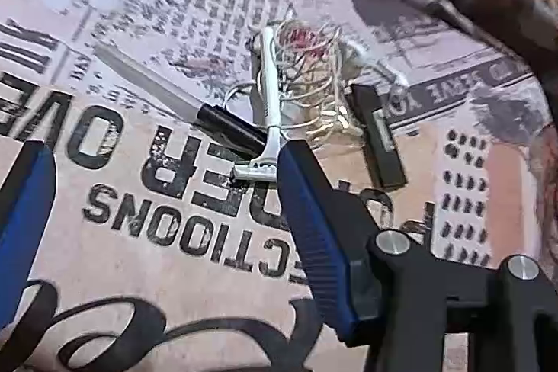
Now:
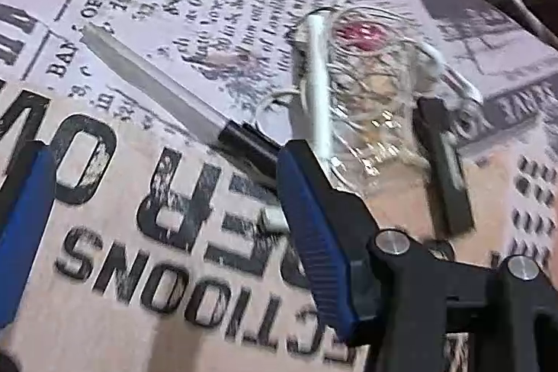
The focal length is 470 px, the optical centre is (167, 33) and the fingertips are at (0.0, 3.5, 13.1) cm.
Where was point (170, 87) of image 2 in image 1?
[161, 83]
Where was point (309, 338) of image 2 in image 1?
[276, 262]
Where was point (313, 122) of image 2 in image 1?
[266, 103]
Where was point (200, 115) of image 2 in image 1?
[185, 102]
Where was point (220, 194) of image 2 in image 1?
[201, 157]
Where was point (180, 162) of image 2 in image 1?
[170, 135]
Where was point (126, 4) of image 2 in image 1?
[125, 26]
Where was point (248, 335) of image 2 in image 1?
[228, 259]
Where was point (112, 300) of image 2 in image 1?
[125, 236]
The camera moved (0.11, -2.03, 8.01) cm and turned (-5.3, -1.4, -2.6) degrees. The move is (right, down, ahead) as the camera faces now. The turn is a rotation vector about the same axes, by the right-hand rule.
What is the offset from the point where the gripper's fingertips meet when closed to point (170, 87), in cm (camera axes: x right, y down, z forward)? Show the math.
In image 1: (161, 83)
Lens distortion: small
With the camera's turn undone = (161, 83) rotated by (5.3, 1.4, 2.6) degrees = (171, 39)
Disparity in y = 39 - 87 = -48 px
Pixels from centre = 39 - 33 = 6 px
Depth = (focal length * move down - pixels from centre * move ahead) / disparity = (470 * (-2.03) - 6 * 8.01) / (-48) = (-954.1 - 48.06) / (-48) = -1002.16 / (-48) = 20.9 cm
Right of the camera = (x - centre x) * depth / focal length = (170 - 167) * 20.9 / 470 = 0.1 cm
Down from the camera = (y - centre y) * depth / focal length = (87 - 33) * 20.9 / 470 = 2.4 cm
Offset = (right, down, depth) - fingertips = (0.1, 2.4, 20.9) - (0.0, 3.5, 13.1) = (0.1, -1.1, 7.8) cm
Between the fingers? no
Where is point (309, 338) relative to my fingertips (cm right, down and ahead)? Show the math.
In image 1: (276, 262)
Lens distortion: too large to triangulate
Depth by eye ≈ 15.7 cm
Right of the camera ≈ 5.9 cm
Down from the camera ≈ 12.6 cm
Offset = (right, down, depth) - fingertips = (5.9, 12.6, 15.7) - (0.0, 3.5, 13.1) = (5.9, 9.1, 2.6) cm
Between the fingers? no
